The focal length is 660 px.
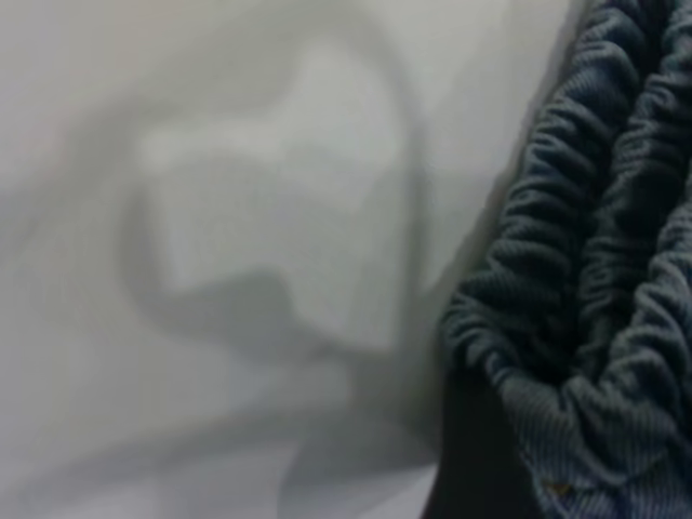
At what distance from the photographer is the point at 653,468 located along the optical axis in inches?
3.87
